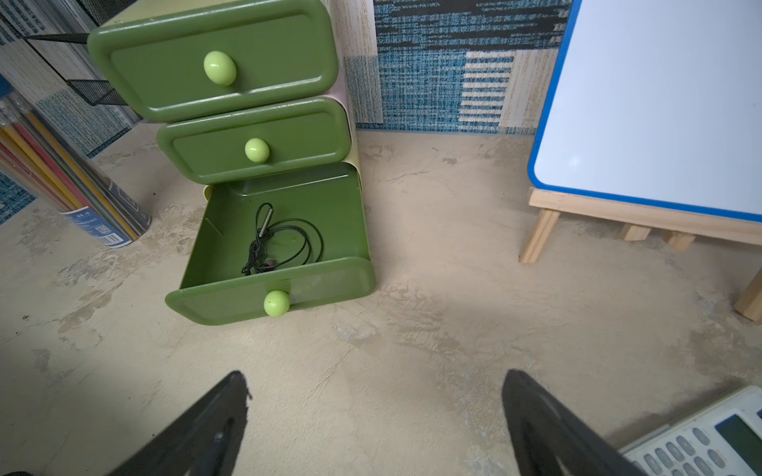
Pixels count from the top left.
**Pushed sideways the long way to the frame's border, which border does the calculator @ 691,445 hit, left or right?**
Left.

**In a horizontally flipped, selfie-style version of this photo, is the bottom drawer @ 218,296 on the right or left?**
Right.

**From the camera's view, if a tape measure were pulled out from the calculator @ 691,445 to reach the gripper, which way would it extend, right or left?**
Left.

